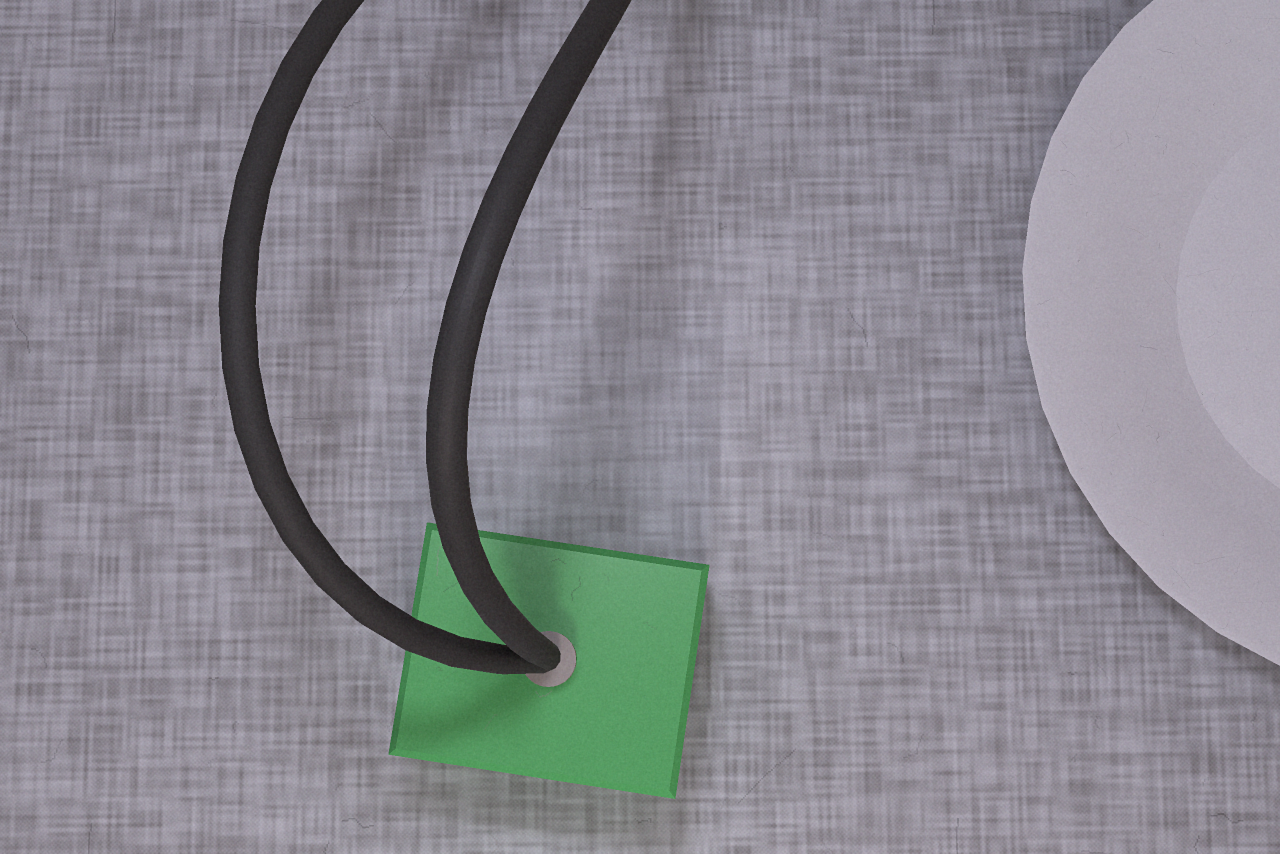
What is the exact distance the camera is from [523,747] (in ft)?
1.663

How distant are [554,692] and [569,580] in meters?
0.030

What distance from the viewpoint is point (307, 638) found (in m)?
0.568

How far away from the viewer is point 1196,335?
1.881 feet

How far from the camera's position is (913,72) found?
0.589m

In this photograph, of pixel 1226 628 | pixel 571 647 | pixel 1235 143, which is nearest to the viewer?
pixel 571 647

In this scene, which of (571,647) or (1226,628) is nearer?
(571,647)

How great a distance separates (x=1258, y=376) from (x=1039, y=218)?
84mm

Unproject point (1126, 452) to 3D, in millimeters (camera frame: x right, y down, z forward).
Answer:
(143, 7, 557)

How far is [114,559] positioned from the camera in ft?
1.876

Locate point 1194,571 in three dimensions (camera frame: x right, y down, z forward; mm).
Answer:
(160, 42, 548)

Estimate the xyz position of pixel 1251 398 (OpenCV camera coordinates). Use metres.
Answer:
(0.184, -0.009, 0.571)

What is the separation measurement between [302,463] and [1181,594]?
0.262 meters

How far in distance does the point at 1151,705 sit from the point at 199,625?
0.935ft

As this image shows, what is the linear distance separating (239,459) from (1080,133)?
0.271 metres

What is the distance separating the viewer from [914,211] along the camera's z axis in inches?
22.97

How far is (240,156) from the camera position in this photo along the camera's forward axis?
58.8cm

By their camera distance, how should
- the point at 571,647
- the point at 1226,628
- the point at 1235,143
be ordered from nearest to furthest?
the point at 571,647, the point at 1226,628, the point at 1235,143

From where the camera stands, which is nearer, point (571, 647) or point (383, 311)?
point (571, 647)

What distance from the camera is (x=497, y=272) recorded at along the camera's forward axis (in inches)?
14.21

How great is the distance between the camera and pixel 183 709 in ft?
1.856

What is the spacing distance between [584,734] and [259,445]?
153mm
